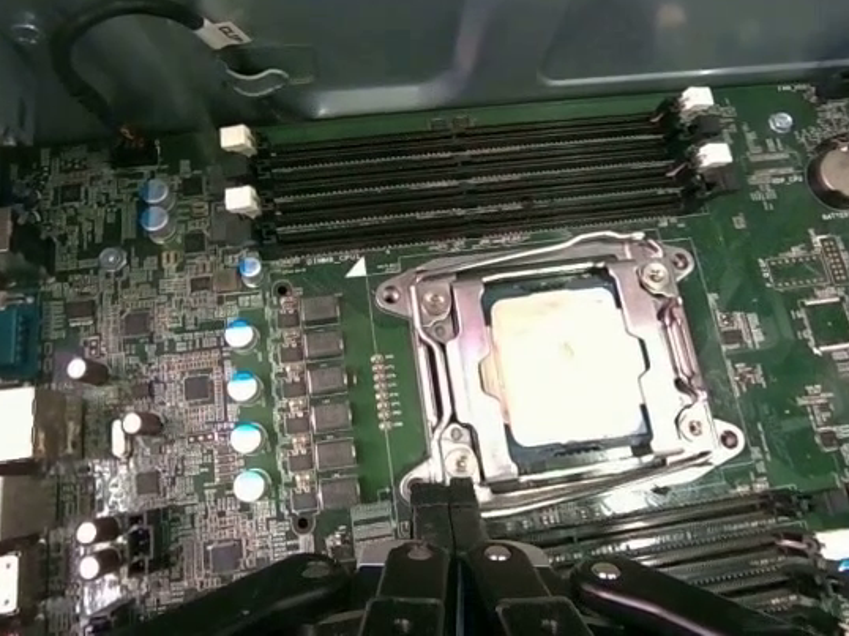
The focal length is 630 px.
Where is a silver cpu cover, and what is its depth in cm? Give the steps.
Location: (562, 390)
Edges: (421, 394), (693, 350)
Span in pixels = √((693 − 421)² + (394 − 350)²) = 276 px
Physical span ≈ 8.3 cm
Depth = focal length × physical span ÷ span in pixels = 630 × 8.3 ÷ 276 = 18.9 cm
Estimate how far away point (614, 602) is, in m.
0.102
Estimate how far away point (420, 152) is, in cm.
20.5
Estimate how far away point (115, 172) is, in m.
0.197
